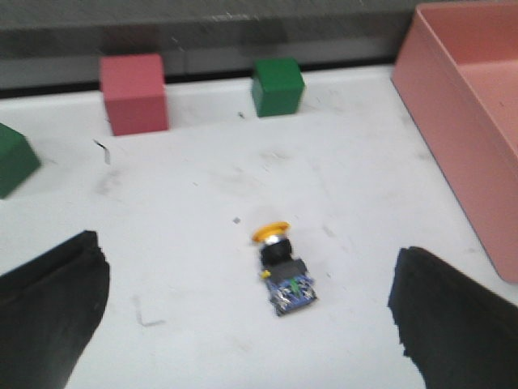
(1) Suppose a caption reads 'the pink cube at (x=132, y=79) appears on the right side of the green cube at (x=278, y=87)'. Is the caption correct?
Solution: No.
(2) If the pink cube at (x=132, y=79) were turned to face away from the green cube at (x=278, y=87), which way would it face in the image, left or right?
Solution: Left.
